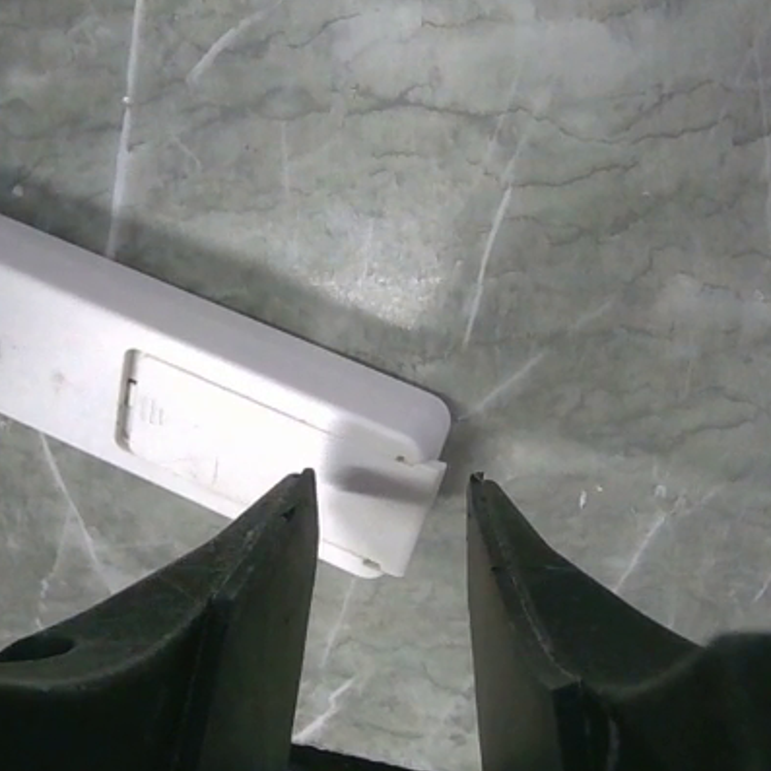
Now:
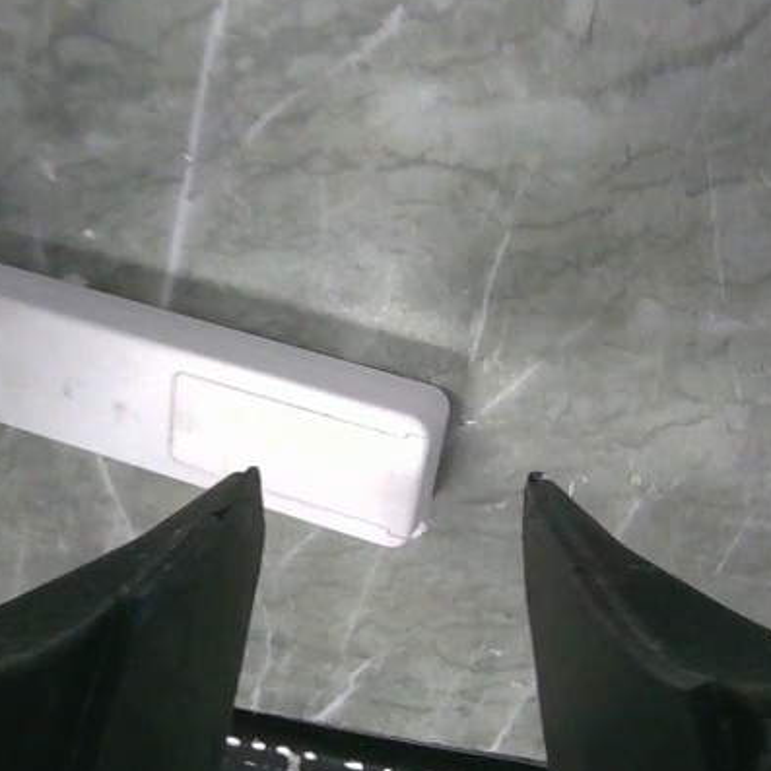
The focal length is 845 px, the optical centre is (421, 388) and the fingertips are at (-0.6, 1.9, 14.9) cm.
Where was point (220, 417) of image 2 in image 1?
[184, 410]
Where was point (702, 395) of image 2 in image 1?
[744, 393]
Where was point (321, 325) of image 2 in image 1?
[287, 301]
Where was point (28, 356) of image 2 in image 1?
out of view
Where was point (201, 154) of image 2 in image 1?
[140, 94]
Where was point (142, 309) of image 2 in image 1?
[88, 259]
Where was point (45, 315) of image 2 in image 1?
out of view
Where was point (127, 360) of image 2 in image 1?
[70, 325]
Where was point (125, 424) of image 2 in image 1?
[65, 399]
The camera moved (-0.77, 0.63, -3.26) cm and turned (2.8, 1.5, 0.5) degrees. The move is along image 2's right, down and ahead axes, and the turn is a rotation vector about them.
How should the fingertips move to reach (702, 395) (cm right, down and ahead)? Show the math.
Same point in image 1: (744, 393)
Lens distortion: small
Corrected for the turn = (744, 393) rotated by (-2.8, -1.5, -0.5) degrees = (720, 431)
Shift in y = 431 − 395 = 36 px
Pixels from centre = 431 − 388 = 43 px
Depth = (focal length × move down − pixels from centre × move ahead) / shift = (845 × 0.63 − 43 × (-3.26)) / 36 = (532.35 − (-140.18)) / 36 = 672.53 / 36 = 18.7 cm
Right of the camera = (x − centre x) × depth / focal length = (702 − 421) × 18.7 / 845 = 6.2 cm
Down from the camera = (y − centre y) × depth / focal length = (395 − 388) × 18.7 / 845 = 0.2 cm
Offset = (right, down, depth) − fingertips = (6.2, 0.2, 18.7) − (-0.6, 1.9, 14.9) = (6.8, -1.7, 3.8) cm
Between the fingers? no
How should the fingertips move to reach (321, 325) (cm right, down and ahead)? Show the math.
Same point in image 1: (287, 301)
Lens distortion: small
Corrected for the turn = (287, 301) rotated by (-2.8, -1.5, -0.5) degrees = (264, 344)
Shift in x = 264 − 321 = -57 px
Pixels from centre = 264 − 421 = -157 px
Depth = (focal length × move right − pixels from centre × move ahead) / shift = (845 × (-0.77) − (-157) × (-3.26)) / (-57) = (-650.65 − 511.82) / (-57) = -1162.47 / (-57) = 20.4 cm
Right of the camera = (x − centre x) × depth / focal length = (321 − 421) × 20.4 / 845 = -2.4 cm
Down from the camera = (y − centre y) × depth / focal length = (325 − 388) × 20.4 / 845 = -1.5 cm
Offset = (right, down, depth) − fingertips = (-2.4, -1.5, 20.4) − (-0.6, 1.9, 14.9) = (-1.8, -3.4, 5.5) cm
Between the fingers? no
